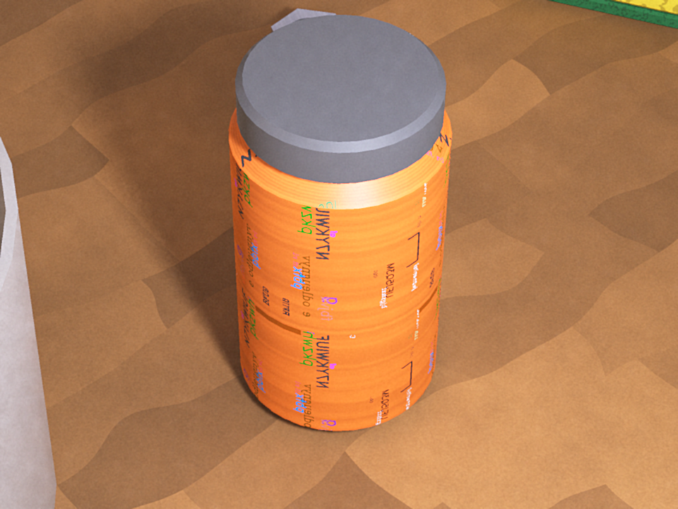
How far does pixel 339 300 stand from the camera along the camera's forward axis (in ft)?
1.586

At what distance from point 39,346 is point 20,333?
117mm

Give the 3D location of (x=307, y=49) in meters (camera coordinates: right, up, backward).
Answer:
(-0.009, 0.056, -0.473)

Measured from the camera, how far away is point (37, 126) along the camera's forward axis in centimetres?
63.0

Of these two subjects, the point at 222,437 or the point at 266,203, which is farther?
the point at 222,437

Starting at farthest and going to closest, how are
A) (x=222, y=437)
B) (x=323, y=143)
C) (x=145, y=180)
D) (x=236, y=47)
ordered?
(x=236, y=47) → (x=145, y=180) → (x=222, y=437) → (x=323, y=143)

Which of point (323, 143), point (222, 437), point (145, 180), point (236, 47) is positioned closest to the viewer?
point (323, 143)

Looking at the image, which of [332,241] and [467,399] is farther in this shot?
[467,399]

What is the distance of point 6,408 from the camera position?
436mm

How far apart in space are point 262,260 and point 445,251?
0.118 meters

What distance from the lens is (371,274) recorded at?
47.8 cm

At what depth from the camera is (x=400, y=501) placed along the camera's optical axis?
51.5cm

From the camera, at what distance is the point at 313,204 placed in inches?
18.04

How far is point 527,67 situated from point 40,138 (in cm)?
18.5

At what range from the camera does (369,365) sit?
1.658ft

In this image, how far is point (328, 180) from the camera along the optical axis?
45.4 centimetres

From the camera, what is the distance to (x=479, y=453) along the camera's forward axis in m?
0.527

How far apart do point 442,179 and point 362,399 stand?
0.079 meters

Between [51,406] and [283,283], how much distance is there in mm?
100

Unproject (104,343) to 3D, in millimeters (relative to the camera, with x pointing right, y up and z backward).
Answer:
(-76, -29, -557)

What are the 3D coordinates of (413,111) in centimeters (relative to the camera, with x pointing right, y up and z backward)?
(2.0, 3.8, -45.5)

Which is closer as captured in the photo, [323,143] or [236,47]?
[323,143]

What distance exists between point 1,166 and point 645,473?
8.47 inches
